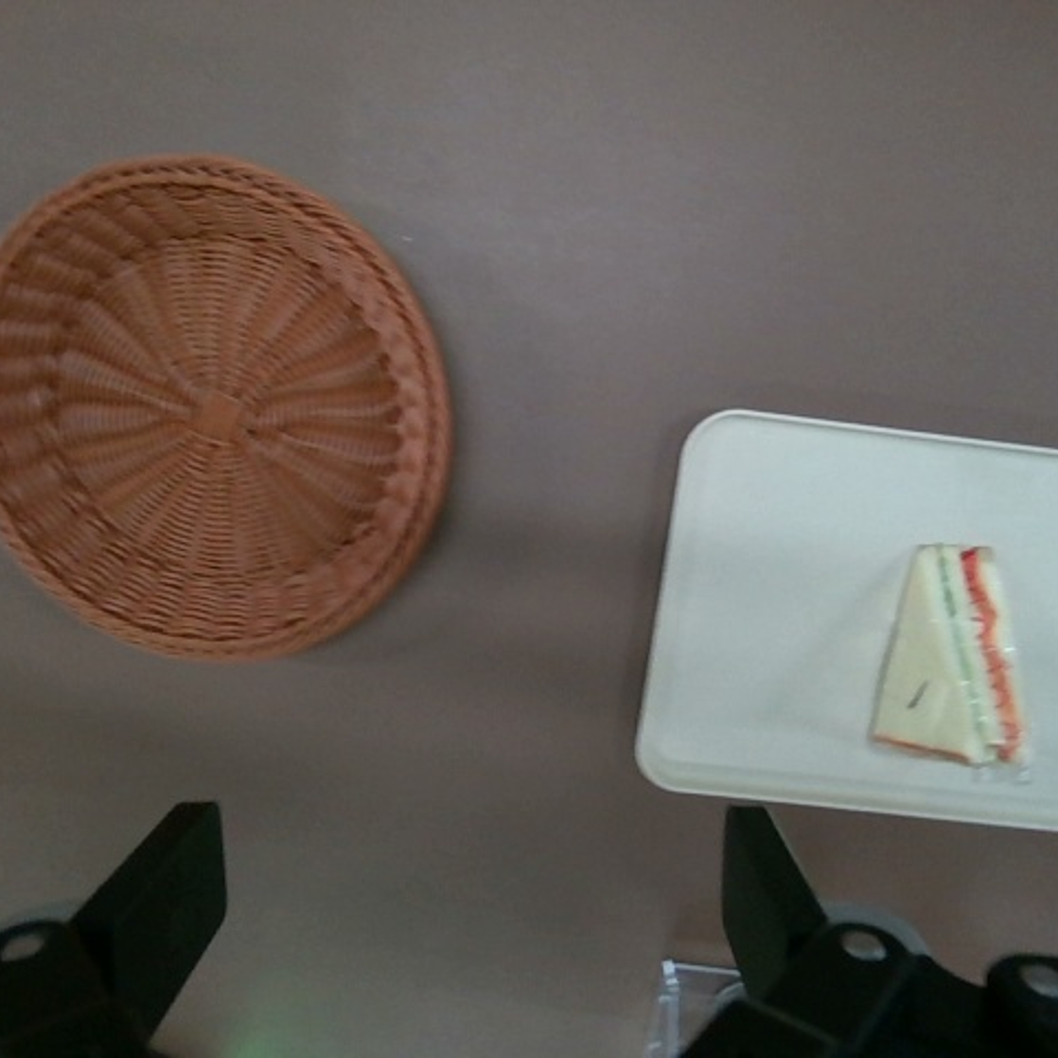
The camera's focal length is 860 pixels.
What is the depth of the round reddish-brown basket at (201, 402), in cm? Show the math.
True span ≈ 29.0 cm
Edges: (202, 157), (202, 657)
Span in pixels = 657 - 157 = 500 px
Depth = focal length · true span / span in pixels = 860 · 29.0 / 500 = 49.9 cm
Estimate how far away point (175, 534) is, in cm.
55.5
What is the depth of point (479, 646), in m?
0.58
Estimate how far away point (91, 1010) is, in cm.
8.7
